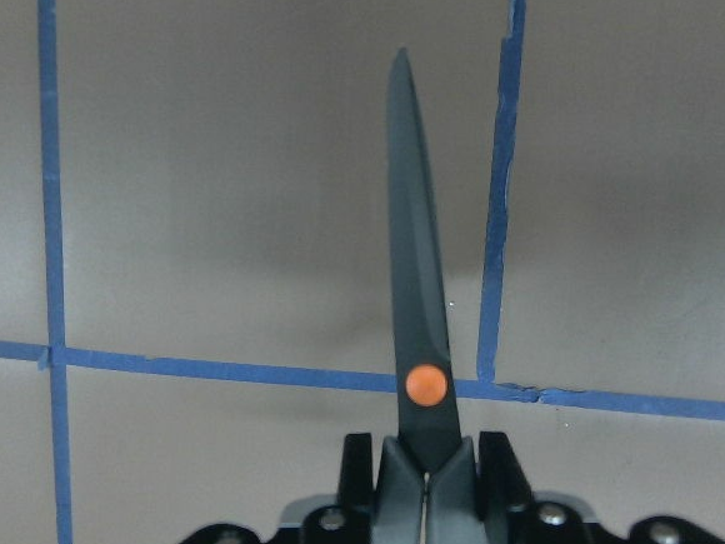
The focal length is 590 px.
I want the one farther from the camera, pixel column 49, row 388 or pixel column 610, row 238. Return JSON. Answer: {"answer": "pixel column 49, row 388"}
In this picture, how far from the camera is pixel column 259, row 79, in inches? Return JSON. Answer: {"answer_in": 11.4}
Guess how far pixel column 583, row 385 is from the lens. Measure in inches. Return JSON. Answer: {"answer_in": 11.6}
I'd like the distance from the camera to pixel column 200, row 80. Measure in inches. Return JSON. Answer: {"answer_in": 11.6}
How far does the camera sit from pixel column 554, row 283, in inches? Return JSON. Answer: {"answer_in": 11.3}
